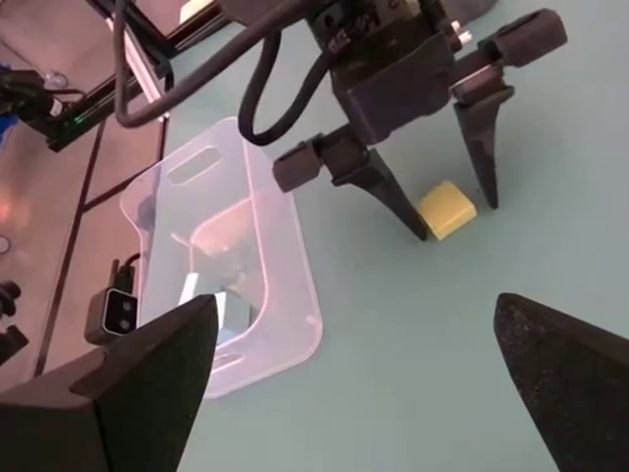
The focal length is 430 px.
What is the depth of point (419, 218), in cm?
29.0
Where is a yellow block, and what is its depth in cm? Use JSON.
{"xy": [447, 209], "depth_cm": 28.1}
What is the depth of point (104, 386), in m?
0.061
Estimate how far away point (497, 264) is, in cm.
26.2
